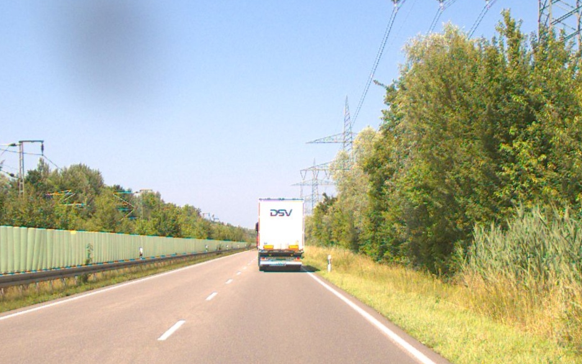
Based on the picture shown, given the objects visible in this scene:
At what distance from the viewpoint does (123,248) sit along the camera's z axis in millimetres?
47600

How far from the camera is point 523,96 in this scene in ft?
99.9

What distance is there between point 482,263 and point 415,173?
78.5ft

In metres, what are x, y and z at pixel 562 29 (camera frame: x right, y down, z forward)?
(8.25, -4.41, 30.75)

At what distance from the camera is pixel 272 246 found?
5518cm

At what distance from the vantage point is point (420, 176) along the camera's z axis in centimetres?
4353

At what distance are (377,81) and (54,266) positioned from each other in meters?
23.1

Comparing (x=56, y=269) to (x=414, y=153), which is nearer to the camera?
(x=56, y=269)

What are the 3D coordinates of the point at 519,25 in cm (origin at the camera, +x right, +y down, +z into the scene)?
(746, -487, 3302)

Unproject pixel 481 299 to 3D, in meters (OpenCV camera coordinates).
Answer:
(4.01, 2.36, 21.03)

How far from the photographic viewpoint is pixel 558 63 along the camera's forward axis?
2876cm

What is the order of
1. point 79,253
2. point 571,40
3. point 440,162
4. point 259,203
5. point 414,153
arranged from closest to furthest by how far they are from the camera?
point 571,40, point 79,253, point 440,162, point 414,153, point 259,203

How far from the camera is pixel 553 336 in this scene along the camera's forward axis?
51.4ft

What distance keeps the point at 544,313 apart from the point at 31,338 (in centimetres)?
858

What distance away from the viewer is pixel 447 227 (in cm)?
3957

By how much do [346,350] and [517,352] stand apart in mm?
2651

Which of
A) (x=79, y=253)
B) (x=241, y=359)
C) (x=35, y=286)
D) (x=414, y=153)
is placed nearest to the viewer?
(x=241, y=359)

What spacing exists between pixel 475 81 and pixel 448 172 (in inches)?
229

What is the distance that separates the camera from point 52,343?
50.2ft

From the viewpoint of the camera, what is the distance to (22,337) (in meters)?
16.5

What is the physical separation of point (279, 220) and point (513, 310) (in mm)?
37128

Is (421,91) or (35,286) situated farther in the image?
(421,91)

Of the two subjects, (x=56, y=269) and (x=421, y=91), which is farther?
(x=421, y=91)
